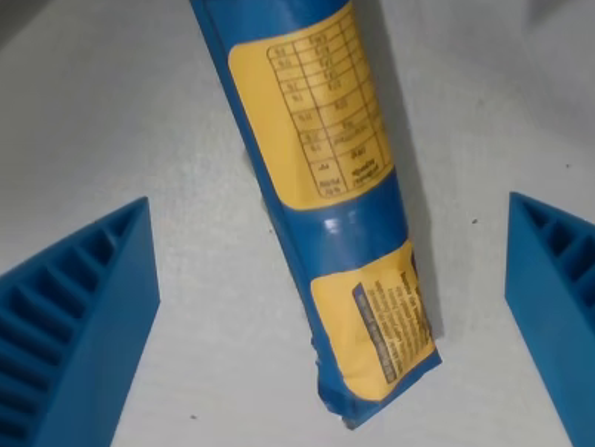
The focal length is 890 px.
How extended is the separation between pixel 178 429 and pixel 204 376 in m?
0.025

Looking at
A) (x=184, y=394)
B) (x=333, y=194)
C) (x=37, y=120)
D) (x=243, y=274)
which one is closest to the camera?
(x=333, y=194)

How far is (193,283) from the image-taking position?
286mm

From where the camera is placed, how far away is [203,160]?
0.266m

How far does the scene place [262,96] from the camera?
0.231 meters

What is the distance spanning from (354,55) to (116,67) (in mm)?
70

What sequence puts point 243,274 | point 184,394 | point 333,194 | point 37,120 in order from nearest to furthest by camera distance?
1. point 333,194
2. point 37,120
3. point 243,274
4. point 184,394

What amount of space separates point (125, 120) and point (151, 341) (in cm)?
7.7

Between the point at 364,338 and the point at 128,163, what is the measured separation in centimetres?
8.7

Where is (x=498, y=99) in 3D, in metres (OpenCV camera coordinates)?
(0.058, -0.036, 0.256)

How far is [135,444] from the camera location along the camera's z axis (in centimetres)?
31.7

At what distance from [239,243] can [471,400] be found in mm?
100

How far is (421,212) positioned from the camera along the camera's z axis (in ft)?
0.899

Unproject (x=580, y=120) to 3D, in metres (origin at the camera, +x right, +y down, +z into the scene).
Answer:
(0.083, -0.030, 0.259)

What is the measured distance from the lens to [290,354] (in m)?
0.299

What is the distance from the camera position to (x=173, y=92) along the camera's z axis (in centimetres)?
25.6

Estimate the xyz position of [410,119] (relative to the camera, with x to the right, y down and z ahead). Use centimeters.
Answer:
(3.3, -3.1, 26.0)

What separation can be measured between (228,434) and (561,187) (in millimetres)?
142

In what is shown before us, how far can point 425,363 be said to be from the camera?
28.2cm

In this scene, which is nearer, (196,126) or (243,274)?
(196,126)

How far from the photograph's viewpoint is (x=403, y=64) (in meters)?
0.252

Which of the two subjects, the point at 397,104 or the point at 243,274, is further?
the point at 243,274
